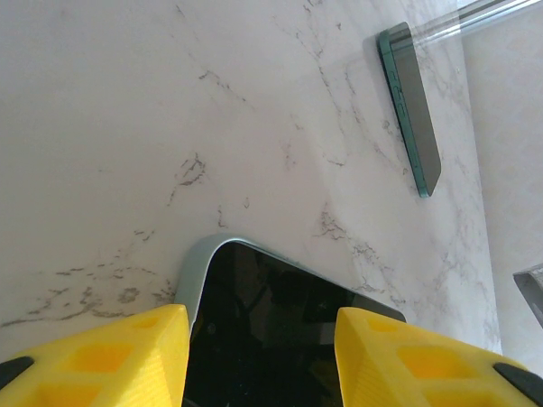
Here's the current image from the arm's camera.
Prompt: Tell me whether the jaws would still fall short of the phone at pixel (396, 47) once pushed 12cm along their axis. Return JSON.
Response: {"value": true}

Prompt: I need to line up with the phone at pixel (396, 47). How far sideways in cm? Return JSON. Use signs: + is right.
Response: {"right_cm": 10}

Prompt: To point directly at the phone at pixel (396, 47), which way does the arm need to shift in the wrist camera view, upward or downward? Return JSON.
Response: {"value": "up"}

